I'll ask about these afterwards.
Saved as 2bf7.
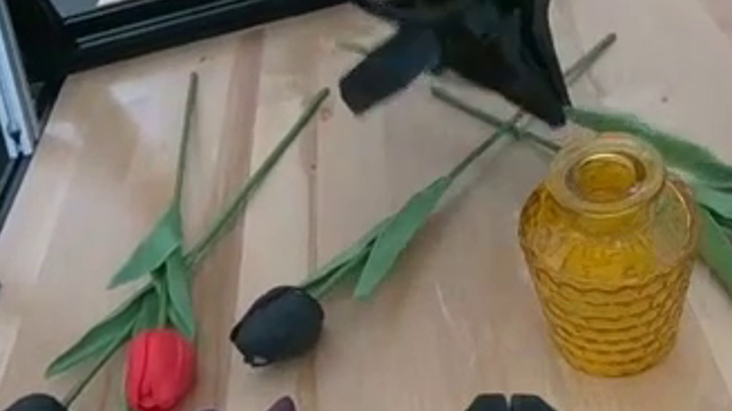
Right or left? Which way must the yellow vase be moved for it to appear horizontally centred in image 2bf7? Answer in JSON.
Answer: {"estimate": "left"}
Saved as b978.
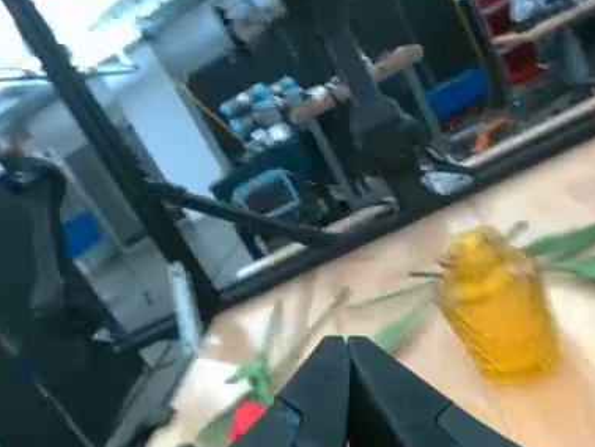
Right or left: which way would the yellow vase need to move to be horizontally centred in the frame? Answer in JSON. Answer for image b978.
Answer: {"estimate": "left"}
